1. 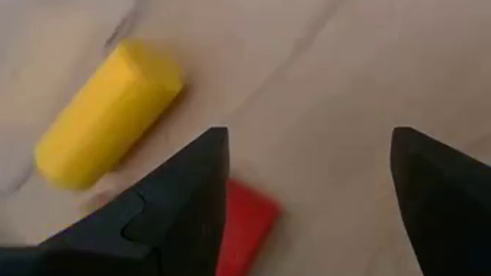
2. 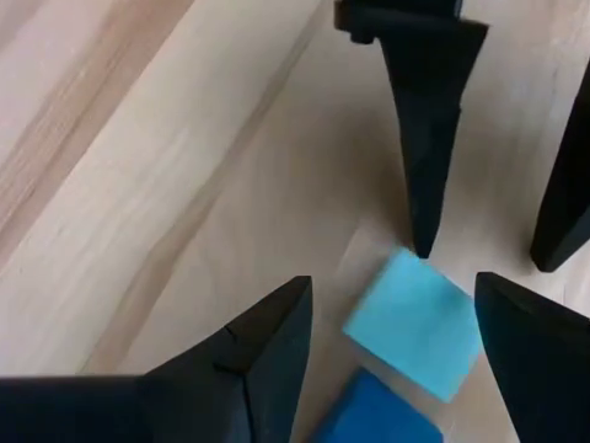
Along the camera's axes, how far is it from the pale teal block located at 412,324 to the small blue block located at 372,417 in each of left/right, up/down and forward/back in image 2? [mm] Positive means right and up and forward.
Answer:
[-12, -23, -11]
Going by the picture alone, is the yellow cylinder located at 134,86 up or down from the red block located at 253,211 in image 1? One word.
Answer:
up
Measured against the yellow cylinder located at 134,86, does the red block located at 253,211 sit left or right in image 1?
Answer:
right
